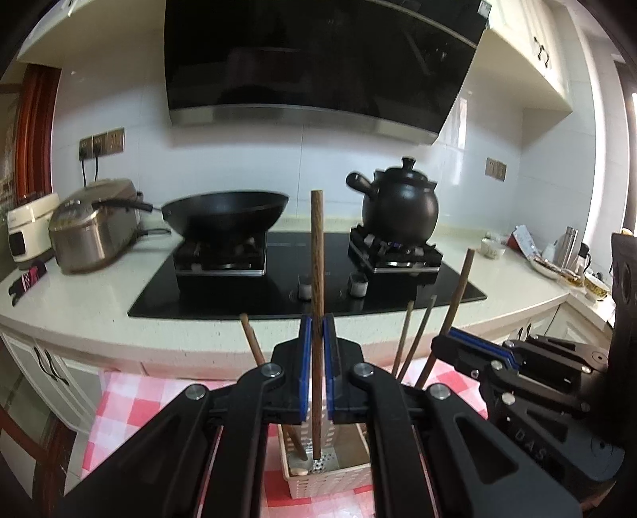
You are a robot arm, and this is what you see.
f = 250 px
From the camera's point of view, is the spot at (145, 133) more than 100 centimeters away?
No
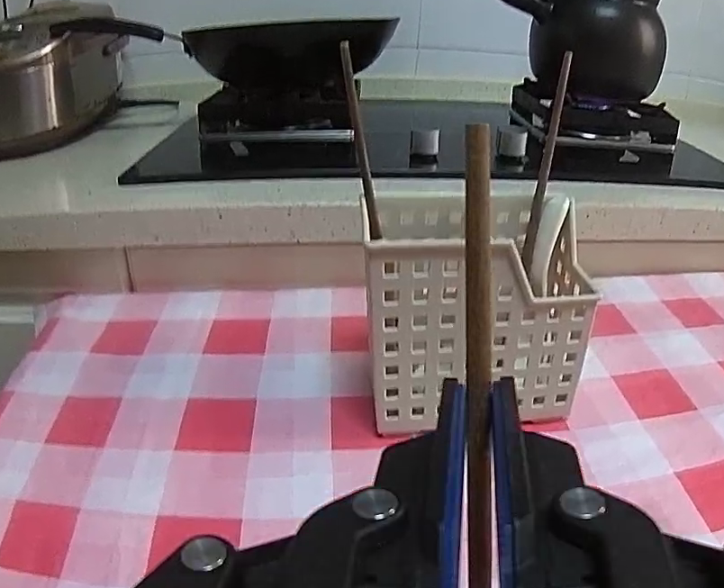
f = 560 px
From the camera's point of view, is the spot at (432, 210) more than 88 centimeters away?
No
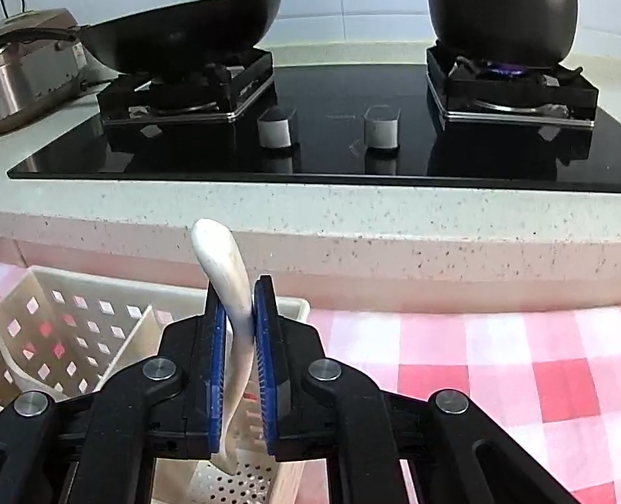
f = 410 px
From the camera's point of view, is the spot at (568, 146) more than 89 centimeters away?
No
